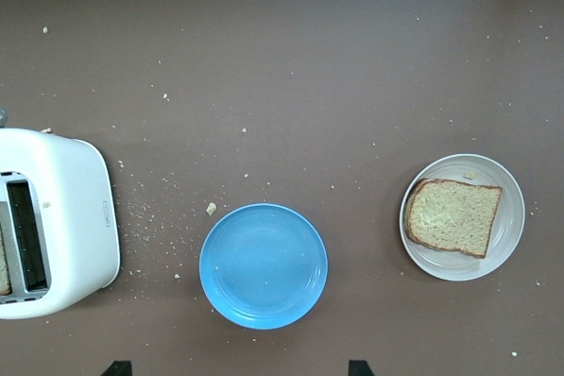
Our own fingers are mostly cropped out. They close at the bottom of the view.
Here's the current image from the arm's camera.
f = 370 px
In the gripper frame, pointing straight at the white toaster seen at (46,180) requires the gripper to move up.
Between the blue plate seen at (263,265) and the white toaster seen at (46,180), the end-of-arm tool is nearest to the white toaster.
